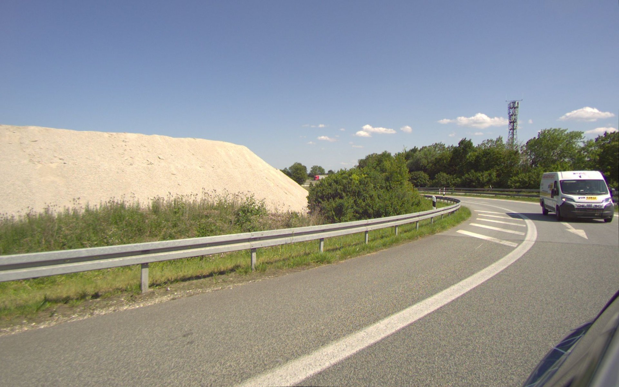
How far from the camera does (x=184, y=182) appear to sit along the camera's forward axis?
30.3 m

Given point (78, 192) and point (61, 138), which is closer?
point (78, 192)

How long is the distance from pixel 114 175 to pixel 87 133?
7050 millimetres

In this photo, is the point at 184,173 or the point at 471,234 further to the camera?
the point at 184,173

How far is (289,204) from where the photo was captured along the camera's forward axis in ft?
113

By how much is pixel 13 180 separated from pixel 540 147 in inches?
2919

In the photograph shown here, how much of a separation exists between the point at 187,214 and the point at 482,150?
74343 mm

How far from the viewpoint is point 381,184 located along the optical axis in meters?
21.9

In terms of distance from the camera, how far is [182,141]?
36334mm

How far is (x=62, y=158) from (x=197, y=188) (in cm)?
1099

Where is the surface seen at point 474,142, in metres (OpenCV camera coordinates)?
(42.13, -11.45, 79.60)

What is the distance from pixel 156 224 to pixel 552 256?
1413 cm

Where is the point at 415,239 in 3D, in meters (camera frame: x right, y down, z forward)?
(3.55, 1.54, 10.30)

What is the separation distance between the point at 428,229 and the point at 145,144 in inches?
1192

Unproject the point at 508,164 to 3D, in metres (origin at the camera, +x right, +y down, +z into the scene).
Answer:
(41.10, -4.85, 64.77)

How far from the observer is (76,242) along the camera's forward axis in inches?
470

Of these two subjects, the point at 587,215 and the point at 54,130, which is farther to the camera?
the point at 54,130

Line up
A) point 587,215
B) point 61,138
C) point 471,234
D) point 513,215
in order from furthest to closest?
1. point 61,138
2. point 513,215
3. point 587,215
4. point 471,234

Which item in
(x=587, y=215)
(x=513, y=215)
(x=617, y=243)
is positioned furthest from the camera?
(x=513, y=215)

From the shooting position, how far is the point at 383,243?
9.19 meters

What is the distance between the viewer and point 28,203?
22.1 m

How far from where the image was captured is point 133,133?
1315 inches

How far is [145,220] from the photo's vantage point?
1483 cm
